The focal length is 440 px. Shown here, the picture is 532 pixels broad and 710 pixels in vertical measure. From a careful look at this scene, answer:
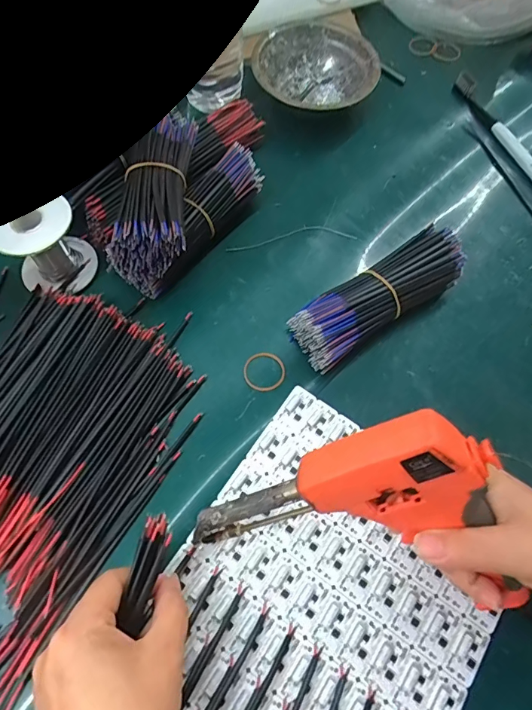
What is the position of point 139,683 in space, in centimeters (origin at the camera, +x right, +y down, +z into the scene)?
(-6.0, 15.6, 21.1)

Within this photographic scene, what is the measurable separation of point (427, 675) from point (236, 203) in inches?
14.77

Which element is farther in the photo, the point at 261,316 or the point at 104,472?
the point at 261,316

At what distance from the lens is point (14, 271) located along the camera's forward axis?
1.262 ft

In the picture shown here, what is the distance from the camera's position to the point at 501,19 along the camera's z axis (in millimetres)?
438

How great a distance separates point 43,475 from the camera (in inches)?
12.41

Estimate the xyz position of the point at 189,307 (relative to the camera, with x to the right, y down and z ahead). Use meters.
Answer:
(-0.065, -0.040, 0.380)

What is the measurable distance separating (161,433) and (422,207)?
31.2 cm

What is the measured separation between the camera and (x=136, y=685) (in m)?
0.209

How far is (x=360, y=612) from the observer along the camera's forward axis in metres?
0.294

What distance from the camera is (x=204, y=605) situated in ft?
0.958

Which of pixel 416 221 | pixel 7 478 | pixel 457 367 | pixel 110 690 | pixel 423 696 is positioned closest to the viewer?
pixel 110 690

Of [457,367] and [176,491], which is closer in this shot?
[176,491]

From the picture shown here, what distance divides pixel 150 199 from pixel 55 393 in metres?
0.160

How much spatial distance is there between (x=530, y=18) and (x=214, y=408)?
18.64 inches

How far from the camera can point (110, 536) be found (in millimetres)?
308

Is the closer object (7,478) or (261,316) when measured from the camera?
(7,478)

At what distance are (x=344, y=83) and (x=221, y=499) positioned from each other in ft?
1.414

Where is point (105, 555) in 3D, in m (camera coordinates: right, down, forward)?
(-0.110, 0.138, 0.305)

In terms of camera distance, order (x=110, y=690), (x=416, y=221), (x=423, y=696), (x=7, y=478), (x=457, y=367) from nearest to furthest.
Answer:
(x=110, y=690) → (x=423, y=696) → (x=7, y=478) → (x=457, y=367) → (x=416, y=221)

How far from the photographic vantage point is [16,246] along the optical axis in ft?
1.068

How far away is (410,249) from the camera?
36.4cm
